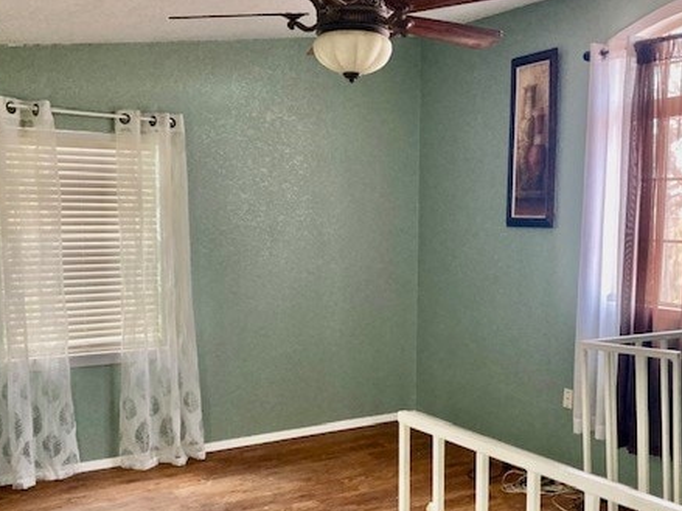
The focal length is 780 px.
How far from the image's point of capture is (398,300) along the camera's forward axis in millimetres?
5285

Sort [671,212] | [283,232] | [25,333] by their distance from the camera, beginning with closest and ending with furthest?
1. [671,212]
2. [25,333]
3. [283,232]

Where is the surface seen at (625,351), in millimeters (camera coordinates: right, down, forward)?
(916, 310, 2449)

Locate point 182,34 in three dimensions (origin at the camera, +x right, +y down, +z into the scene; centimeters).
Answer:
(-83, -116, 427)

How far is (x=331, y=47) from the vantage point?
105 inches

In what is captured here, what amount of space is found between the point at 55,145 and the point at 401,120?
216cm

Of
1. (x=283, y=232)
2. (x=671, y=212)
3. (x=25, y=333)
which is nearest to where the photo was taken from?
(x=671, y=212)

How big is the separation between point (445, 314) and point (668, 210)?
1.91 m

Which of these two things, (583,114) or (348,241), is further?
(348,241)

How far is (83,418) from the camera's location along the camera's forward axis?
4.33 meters

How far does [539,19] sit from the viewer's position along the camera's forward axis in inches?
166

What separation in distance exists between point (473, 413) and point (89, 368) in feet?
7.42

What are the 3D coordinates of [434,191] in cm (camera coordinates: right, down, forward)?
(61, -42, 513)

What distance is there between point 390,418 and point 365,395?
250mm

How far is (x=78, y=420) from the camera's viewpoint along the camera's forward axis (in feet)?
14.2

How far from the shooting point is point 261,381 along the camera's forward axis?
4.84 metres

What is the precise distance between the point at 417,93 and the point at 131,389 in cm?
260

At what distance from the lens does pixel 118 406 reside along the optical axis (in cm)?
438

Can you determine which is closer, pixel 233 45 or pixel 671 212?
pixel 671 212

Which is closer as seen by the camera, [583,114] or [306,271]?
[583,114]

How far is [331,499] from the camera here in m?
3.88

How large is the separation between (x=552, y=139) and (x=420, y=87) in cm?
132

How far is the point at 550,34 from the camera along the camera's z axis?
164 inches
